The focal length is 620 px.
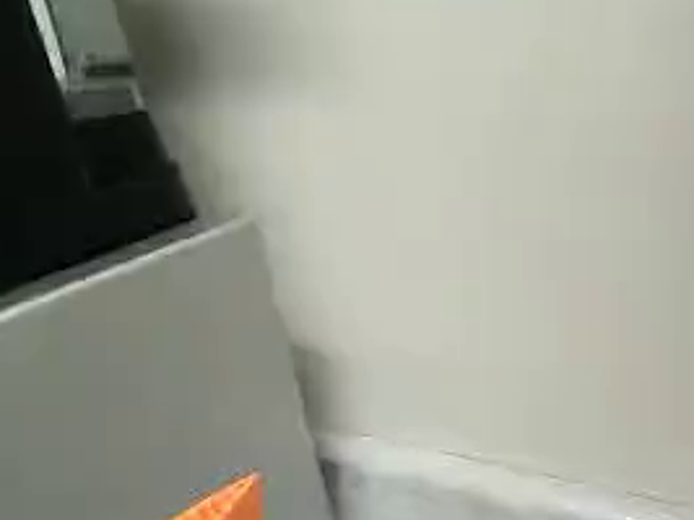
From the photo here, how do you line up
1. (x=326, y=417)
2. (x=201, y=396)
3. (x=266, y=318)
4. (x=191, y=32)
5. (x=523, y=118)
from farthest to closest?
(x=326, y=417), (x=191, y=32), (x=266, y=318), (x=201, y=396), (x=523, y=118)

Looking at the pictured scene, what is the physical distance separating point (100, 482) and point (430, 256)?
251 mm

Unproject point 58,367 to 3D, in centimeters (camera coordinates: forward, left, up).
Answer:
(35.6, 14.2, -5.7)

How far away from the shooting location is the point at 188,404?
418 mm

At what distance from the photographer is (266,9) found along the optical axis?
1.567 feet

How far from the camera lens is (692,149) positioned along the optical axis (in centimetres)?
33.2

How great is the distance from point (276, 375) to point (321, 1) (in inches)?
10.08

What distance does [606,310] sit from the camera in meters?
0.395

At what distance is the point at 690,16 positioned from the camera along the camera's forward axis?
31.4cm

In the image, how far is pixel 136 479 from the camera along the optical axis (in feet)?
1.282

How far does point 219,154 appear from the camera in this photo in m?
0.555

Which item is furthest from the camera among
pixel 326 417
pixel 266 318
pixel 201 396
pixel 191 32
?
pixel 326 417

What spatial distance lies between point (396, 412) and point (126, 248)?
251mm

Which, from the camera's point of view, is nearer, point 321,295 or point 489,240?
point 489,240

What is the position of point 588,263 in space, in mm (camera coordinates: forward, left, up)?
(391, -157, -1)

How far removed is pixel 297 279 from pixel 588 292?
9.98 inches

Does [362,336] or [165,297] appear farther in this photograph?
[362,336]

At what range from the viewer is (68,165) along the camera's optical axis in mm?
398

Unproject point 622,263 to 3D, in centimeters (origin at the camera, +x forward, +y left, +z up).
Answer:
(37.8, -17.5, -0.1)

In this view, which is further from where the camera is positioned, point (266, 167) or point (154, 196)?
point (266, 167)

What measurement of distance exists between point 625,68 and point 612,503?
308 millimetres

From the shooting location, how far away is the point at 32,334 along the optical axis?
13.65 inches

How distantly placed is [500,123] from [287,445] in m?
0.284
